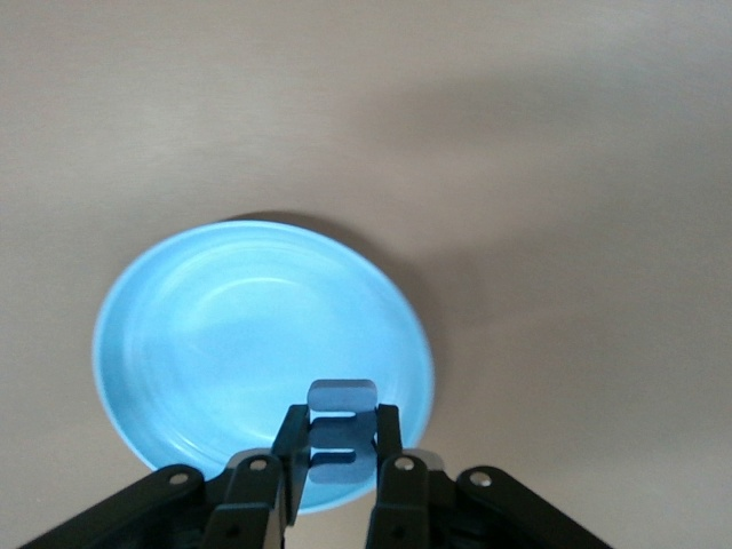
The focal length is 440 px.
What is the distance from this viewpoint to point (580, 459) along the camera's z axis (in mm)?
311

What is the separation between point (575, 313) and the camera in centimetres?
27.5

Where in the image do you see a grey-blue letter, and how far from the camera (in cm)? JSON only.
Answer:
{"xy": [342, 400], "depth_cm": 14.6}

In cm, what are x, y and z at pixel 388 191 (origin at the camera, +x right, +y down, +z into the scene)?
(1.1, -5.0, 25.1)

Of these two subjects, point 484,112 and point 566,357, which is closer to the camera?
point 484,112

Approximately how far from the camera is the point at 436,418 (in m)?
0.301

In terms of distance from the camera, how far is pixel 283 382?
11.31 inches

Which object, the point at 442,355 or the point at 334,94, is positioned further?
the point at 442,355

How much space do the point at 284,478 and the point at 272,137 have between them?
18.2 cm

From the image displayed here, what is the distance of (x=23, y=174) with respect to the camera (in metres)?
0.250

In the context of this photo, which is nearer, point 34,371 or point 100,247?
point 100,247

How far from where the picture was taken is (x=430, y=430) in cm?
30.4

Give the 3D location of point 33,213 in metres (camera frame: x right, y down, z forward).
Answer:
(-0.197, -0.039, 0.258)

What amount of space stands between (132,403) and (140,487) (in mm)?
204

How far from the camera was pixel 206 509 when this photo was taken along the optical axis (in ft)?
0.352

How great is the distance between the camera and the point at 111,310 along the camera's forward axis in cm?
25.3

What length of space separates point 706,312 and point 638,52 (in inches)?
6.39

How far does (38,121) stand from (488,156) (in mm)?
248
